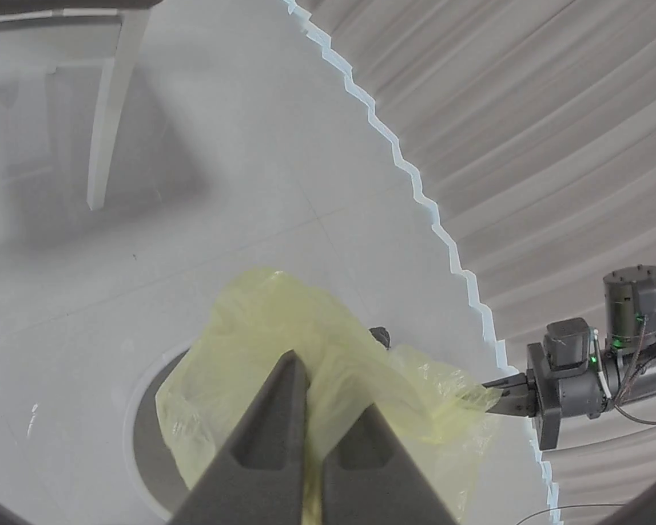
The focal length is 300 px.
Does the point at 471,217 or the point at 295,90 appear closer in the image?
the point at 295,90

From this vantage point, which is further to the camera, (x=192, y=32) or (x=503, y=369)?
(x=503, y=369)

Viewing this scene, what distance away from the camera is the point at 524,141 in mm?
982

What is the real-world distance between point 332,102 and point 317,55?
0.344m

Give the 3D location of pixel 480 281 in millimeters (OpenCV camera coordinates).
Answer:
(711, 110, 1336)

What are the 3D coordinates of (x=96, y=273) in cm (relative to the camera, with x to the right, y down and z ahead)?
(-39.2, 3.6, 42.9)

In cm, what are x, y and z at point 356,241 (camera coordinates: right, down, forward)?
(8.7, -6.3, 91.5)

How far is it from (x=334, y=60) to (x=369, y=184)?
0.772 meters

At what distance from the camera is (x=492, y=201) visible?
1.141m

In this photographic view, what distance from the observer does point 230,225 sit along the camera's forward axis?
63.9 centimetres

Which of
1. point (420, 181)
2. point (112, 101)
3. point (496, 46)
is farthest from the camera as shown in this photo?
point (420, 181)

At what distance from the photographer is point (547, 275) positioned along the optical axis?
110.6cm

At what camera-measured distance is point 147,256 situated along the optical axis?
1.632 ft

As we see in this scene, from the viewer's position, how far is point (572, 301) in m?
1.067

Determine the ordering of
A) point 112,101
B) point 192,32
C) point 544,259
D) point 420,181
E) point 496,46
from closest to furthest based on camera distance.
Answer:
point 112,101, point 192,32, point 496,46, point 544,259, point 420,181

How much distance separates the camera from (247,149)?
2.421 ft

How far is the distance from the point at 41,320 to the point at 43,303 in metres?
0.027

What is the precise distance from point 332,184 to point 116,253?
66.1 cm

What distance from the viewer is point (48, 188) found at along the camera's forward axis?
389 mm

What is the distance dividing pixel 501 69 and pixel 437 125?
360 mm

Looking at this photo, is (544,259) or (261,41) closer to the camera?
(261,41)

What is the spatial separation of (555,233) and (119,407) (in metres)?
1.431

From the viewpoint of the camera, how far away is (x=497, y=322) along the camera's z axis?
132.3 centimetres
